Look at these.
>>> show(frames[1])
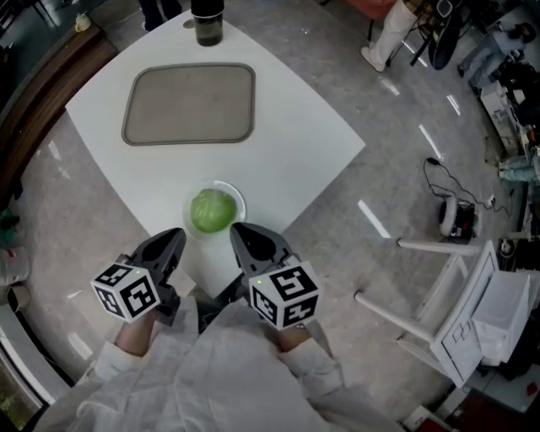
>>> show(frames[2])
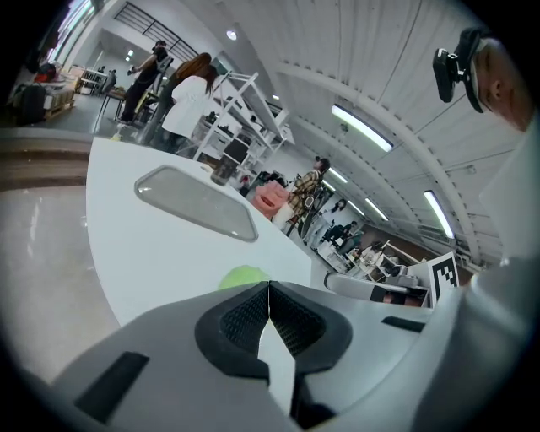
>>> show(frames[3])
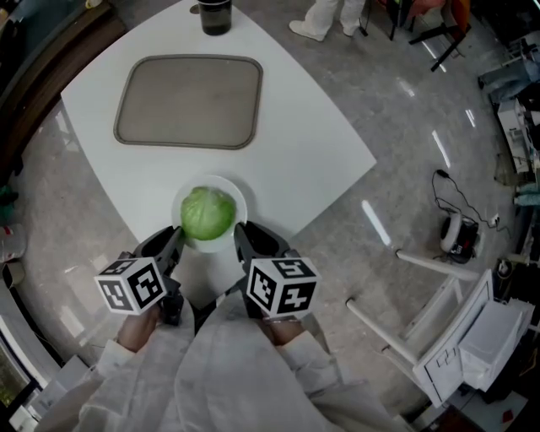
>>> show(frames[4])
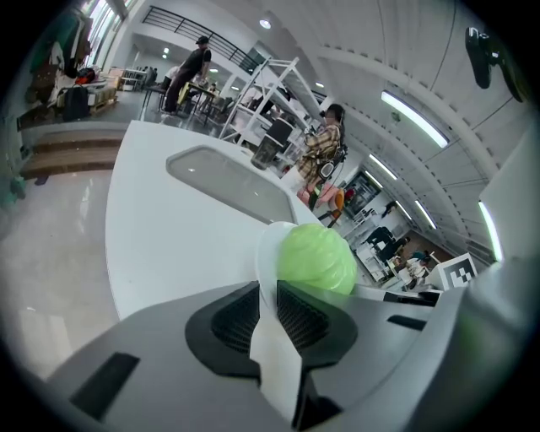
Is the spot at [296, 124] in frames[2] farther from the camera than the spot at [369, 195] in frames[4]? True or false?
false
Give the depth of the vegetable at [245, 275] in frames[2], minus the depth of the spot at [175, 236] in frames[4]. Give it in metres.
0.03 meters
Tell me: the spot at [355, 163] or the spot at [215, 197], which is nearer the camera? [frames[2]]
the spot at [215, 197]
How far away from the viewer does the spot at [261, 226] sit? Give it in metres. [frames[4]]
~0.28 meters
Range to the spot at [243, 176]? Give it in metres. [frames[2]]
~3.46 meters
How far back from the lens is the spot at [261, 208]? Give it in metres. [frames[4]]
~0.32 meters
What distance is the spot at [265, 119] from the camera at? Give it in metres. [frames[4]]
~1.57 meters
